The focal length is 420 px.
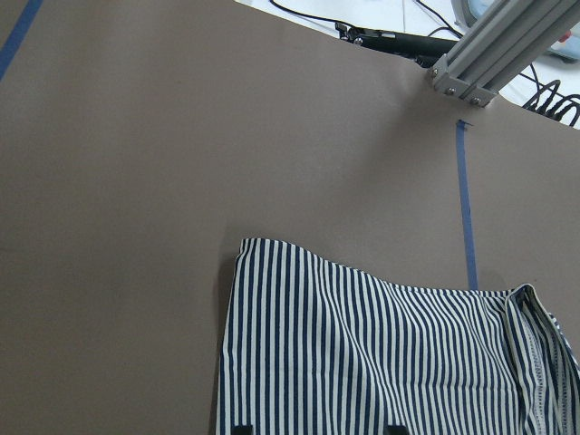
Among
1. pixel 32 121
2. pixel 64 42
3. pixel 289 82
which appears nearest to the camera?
pixel 32 121

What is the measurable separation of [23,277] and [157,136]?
130 millimetres

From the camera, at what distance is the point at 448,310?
0.34 metres

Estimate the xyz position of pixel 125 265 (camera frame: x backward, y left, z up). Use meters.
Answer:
(-0.271, 0.106, -0.029)

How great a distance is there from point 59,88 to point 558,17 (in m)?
0.41

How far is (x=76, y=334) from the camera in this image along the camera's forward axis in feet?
0.81

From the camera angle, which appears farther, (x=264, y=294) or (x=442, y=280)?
(x=442, y=280)

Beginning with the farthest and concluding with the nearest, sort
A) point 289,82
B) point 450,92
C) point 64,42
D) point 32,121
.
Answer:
point 450,92 > point 289,82 > point 64,42 > point 32,121

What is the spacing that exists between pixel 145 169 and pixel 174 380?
0.14m

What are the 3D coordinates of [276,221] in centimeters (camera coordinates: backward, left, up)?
(-32.1, 1.0, -0.1)

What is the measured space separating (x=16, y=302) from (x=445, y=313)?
301 mm

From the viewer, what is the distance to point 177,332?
267mm

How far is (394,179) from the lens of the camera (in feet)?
1.25

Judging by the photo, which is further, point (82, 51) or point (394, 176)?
point (394, 176)

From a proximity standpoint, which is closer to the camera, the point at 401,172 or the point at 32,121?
the point at 32,121

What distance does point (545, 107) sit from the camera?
591 millimetres

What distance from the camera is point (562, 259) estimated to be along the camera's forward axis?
0.42 m

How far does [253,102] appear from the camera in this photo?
0.36m

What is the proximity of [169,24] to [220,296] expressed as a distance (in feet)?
0.77

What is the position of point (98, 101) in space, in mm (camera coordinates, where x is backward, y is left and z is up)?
(-306, 140, 86)

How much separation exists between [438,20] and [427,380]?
59.9 centimetres

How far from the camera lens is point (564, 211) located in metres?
0.45

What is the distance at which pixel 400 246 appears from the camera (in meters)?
0.35
